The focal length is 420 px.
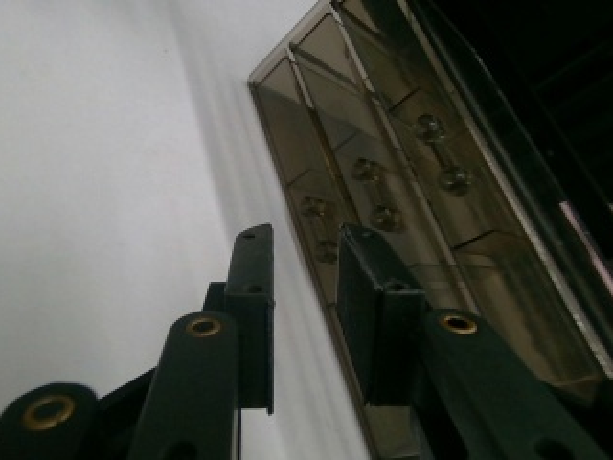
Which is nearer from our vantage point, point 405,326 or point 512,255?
point 405,326

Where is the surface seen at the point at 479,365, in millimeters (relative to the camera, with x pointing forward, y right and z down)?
(65, 26, 20)

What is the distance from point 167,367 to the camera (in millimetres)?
59

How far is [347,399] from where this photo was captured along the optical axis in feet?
0.647

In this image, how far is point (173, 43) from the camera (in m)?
0.226

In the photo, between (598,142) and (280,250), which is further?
(598,142)

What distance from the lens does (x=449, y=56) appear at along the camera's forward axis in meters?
0.187

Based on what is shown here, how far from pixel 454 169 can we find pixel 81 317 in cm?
15.1

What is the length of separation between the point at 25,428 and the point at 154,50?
0.676ft

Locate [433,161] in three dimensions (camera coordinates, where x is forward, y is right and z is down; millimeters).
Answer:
(182, 54, -29)

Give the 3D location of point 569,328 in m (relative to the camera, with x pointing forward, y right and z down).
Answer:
(0.144, 0.086, 0.032)

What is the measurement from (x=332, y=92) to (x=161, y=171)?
3.89 inches

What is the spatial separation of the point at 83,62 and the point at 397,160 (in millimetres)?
145

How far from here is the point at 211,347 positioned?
0.064 meters

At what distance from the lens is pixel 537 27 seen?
1305 millimetres

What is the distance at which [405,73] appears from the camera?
0.638ft

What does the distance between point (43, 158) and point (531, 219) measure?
0.179 metres

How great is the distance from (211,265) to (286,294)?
0.043 meters

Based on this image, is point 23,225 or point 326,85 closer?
point 23,225

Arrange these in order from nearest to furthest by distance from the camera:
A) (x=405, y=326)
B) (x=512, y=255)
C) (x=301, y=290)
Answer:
(x=405, y=326) < (x=512, y=255) < (x=301, y=290)

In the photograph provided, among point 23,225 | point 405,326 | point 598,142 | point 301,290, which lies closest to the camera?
point 405,326

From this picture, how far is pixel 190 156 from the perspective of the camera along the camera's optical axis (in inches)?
7.69

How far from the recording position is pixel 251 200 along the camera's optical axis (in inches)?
8.42
